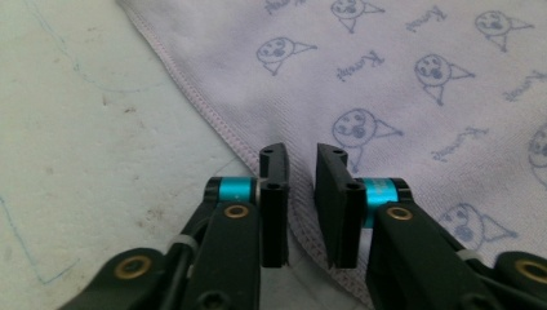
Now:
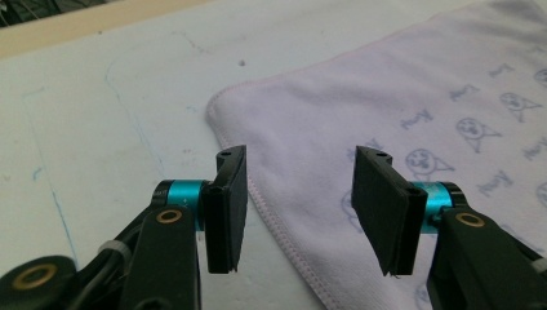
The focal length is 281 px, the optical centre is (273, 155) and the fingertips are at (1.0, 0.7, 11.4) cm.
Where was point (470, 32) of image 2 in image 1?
out of view
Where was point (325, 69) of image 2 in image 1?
out of view
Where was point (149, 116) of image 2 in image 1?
[49, 4]
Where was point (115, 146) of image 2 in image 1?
[13, 33]
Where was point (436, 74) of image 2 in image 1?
out of view
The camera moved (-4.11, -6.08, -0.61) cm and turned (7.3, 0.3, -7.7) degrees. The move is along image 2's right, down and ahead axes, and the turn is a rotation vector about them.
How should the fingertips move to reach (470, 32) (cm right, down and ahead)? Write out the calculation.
In image 1: out of view, so can't triangulate
Depth by eye ≈ 26.7 cm
Right of the camera ≈ 18.9 cm
Down from the camera ≈ -11.7 cm
Offset = (right, down, depth) − fingertips = (18.9, -11.7, 26.7) − (1.0, 0.7, 11.4) = (17.9, -12.4, 15.3) cm
Would the fingertips close on that exact spot? no
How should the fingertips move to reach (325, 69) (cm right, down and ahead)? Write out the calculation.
In image 1: out of view, so can't triangulate
Depth by eye ≈ 22.1 cm
Right of the camera = (x − centre x) × depth ÷ focal length = (325 − 273) × 22.1 ÷ 281 = 4.1 cm
Down from the camera = (y − centre y) × depth ÷ focal length = (69 − 155) × 22.1 ÷ 281 = -6.8 cm
Offset = (right, down, depth) − fingertips = (4.1, -6.8, 22.1) − (1.0, 0.7, 11.4) = (3.1, -7.5, 10.7) cm
Would the fingertips close on that exact spot? no
